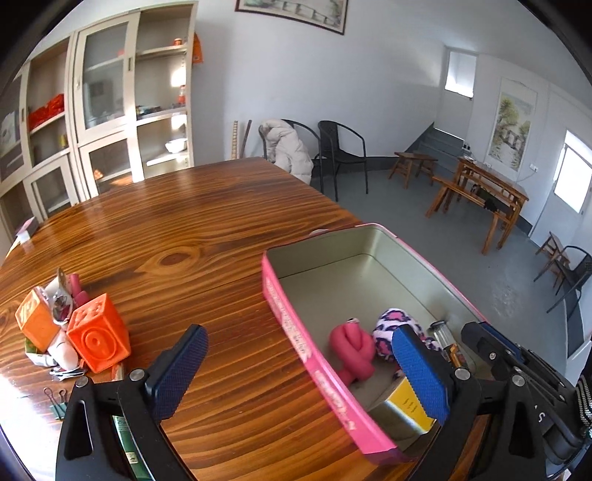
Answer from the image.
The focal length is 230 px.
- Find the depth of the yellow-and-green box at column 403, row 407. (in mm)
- 125 mm.
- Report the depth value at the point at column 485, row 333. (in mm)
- 124 mm.
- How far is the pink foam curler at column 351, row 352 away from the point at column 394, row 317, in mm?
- 59 mm.
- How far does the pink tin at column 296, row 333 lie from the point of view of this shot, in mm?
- 193 mm.
